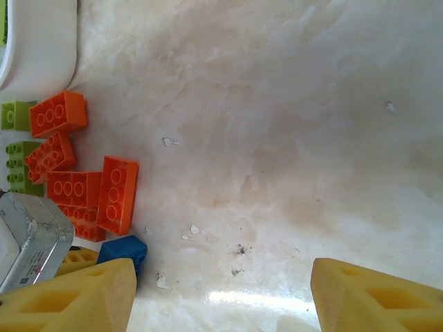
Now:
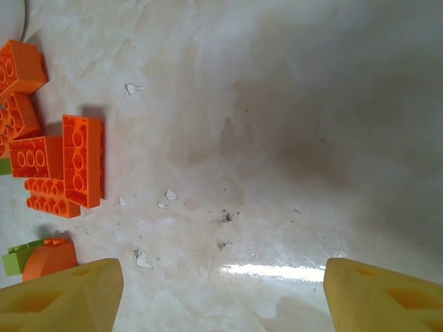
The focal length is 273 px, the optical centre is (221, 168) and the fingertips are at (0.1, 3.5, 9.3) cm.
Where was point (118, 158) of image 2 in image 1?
[149, 195]
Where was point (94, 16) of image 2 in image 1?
[140, 81]
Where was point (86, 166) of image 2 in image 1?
[123, 200]
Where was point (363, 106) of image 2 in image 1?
[346, 180]
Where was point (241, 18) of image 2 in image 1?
[264, 106]
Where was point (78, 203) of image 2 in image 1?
[109, 230]
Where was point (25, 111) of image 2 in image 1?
[66, 148]
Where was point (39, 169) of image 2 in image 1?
[76, 198]
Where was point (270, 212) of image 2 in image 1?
[276, 249]
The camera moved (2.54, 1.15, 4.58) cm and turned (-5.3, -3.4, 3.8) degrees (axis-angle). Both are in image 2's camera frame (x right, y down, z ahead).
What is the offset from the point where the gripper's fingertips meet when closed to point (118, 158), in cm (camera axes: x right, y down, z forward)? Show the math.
Match in image 1: (149, 195)
Lens distortion: small
Corrected for the turn = (149, 195) rotated by (5.3, 3.4, -3.8) degrees = (167, 174)
Parallax in x = 167 - 118 = 49 px
Pixels from centre = 167 - 221 = -54 px
Depth = (focal length * move right - pixels from centre * move ahead) / parallax = (273 * 2.54 - (-54) * 4.58) / 49 = (693.42 - (-247.32)) / 49 = 940.74 / 49 = 19.2 cm
Right of the camera = (x - centre x) * depth / focal length = (118 - 221) * 19.2 / 273 = -7.2 cm
Down from the camera = (y - centre y) * depth / focal length = (158 - 168) * 19.2 / 273 = -0.7 cm
Offset = (right, down, depth) - fingertips = (-7.2, -0.7, 19.2) - (0.1, 3.5, 9.3) = (-7.3, -4.2, 9.9) cm
Is that point where the fingertips would close? no
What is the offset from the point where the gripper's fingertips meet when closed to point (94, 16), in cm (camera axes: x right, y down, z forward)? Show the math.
Match in image 1: (140, 81)
Lens distortion: small
Corrected for the turn = (140, 81) rotated by (5.3, 3.4, -3.8) degrees = (148, 59)
Parallax in x = 148 - 94 = 54 px
Pixels from centre = 148 - 221 = -73 px
Depth = (focal length * move right - pixels from centre * move ahead) / parallax = (273 * 2.54 - (-73) * 4.58) / 54 = (693.42 - (-334.34)) / 54 = 1027.76 / 54 = 19.0 cm
Right of the camera: about -9.0 cm
Down from the camera: about -10.7 cm
Offset = (right, down, depth) - fingertips = (-9.0, -10.7, 19.0) - (0.1, 3.5, 9.3) = (-9.1, -14.2, 9.7) cm
Is that point where the fingertips would close? no
